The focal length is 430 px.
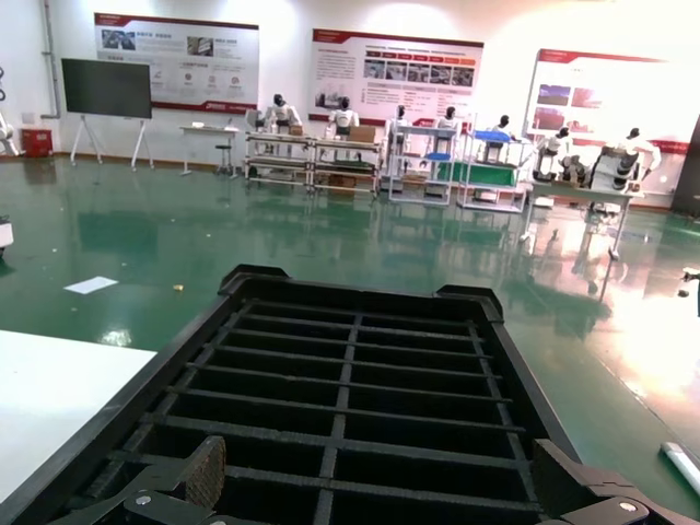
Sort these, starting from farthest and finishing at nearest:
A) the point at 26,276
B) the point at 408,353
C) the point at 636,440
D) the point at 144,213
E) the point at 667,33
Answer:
the point at 667,33
the point at 144,213
the point at 26,276
the point at 636,440
the point at 408,353

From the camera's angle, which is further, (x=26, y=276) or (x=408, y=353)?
(x=26, y=276)

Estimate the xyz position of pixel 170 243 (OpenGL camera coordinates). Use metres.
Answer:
(-1.502, 0.182, -3.524)

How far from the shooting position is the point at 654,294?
3.50m

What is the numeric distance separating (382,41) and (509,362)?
7.11 m

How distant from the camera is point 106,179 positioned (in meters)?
5.68

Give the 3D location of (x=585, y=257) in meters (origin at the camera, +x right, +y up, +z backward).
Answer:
(2.382, 0.080, -4.349)

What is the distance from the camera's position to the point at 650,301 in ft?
11.02

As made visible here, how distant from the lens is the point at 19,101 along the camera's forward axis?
623.0cm

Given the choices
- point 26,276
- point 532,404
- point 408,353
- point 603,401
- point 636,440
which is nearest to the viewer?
point 532,404

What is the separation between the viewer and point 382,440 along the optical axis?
347 millimetres

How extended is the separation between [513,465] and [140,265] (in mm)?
3167

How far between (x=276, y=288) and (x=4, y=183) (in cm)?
598.8

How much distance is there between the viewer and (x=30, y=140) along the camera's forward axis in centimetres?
625.8

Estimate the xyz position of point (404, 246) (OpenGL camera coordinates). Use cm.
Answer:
(48.0, 17.4, -399.0)

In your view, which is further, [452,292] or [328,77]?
[328,77]

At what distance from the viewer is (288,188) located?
6.27 metres

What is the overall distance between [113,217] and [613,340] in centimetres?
428.6

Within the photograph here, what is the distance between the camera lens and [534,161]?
6105mm

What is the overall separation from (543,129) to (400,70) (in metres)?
2.37

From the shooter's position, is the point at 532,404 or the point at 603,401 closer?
the point at 532,404

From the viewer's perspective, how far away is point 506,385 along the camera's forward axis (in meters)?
0.39

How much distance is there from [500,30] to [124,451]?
24.517ft
